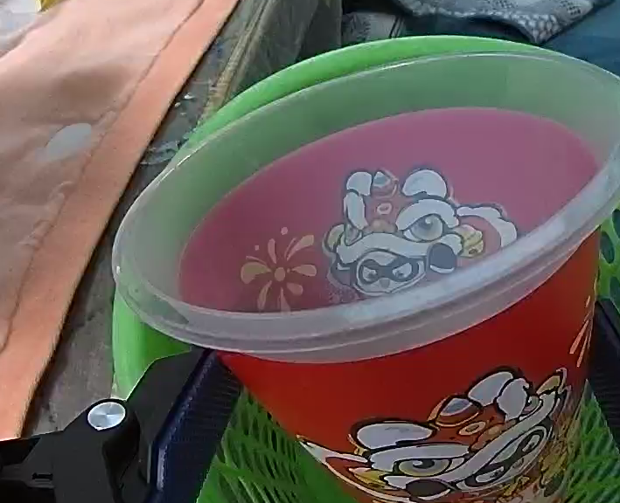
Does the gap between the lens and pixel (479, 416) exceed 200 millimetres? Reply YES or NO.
NO
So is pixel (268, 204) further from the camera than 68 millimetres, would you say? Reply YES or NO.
YES
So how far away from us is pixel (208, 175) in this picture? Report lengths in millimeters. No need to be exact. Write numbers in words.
one hundred twenty-one millimetres
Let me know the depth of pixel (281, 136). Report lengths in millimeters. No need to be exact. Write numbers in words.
one hundred twenty-seven millimetres
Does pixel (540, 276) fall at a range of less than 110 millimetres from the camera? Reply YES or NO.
YES
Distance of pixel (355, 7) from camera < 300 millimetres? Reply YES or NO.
NO
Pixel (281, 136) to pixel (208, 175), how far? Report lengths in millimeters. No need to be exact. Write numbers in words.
twenty millimetres
